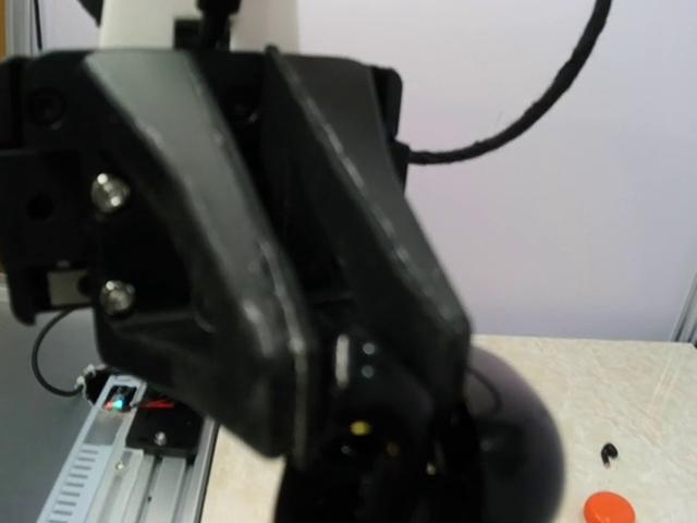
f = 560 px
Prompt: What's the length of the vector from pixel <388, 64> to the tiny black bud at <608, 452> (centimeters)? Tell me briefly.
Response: Roughly 51.9 cm.

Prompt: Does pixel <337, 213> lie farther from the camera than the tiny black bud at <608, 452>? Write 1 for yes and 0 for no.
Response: 0

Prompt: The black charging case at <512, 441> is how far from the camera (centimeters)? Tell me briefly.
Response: Roughly 7.1 cm.

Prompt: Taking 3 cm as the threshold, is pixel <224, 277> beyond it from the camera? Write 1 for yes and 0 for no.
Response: 1

